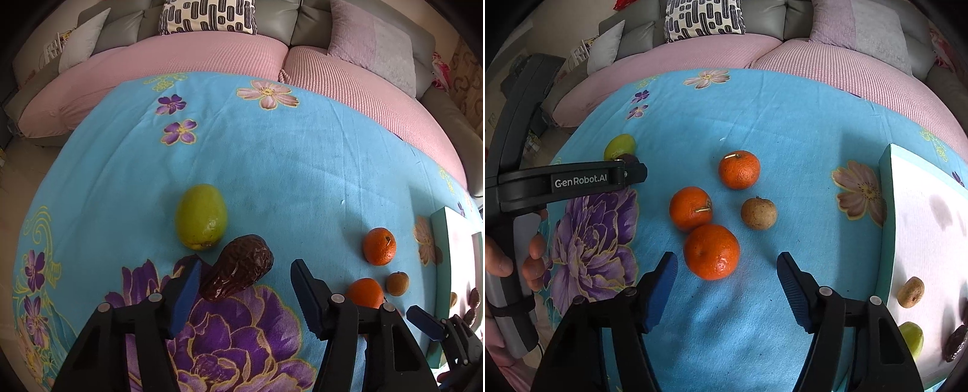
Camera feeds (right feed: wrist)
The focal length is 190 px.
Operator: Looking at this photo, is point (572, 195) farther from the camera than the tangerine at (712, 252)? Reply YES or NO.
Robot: NO
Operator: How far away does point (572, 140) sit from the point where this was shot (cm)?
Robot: roughly 27.6 cm
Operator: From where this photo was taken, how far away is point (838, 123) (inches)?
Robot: roughly 7.2 in
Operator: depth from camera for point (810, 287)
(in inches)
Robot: roughly 2.8 in
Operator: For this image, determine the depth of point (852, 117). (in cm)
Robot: roughly 18.4 cm
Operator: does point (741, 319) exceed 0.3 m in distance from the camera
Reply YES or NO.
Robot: NO
